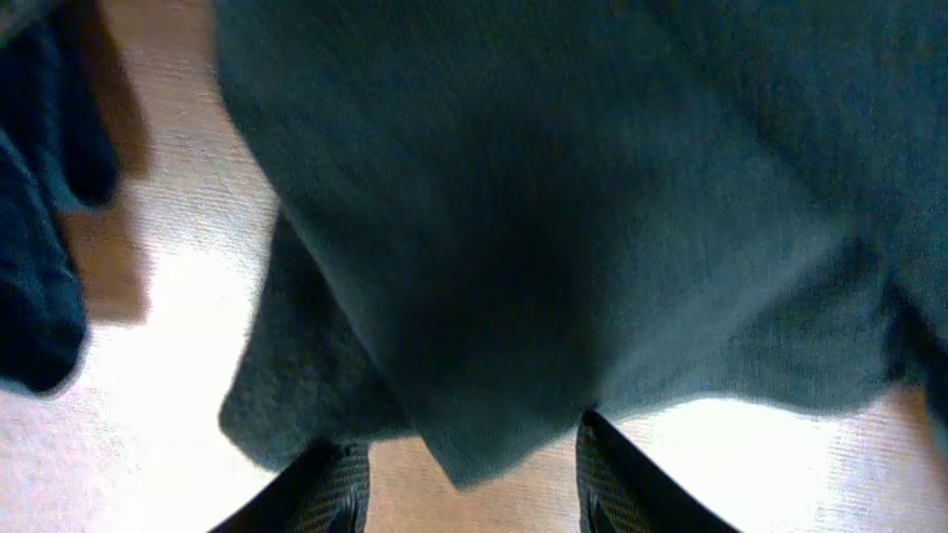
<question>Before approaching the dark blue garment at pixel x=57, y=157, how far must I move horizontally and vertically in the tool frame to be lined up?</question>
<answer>left: 87 mm / up: 49 mm</answer>
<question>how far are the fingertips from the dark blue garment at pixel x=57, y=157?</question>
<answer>104 mm</answer>
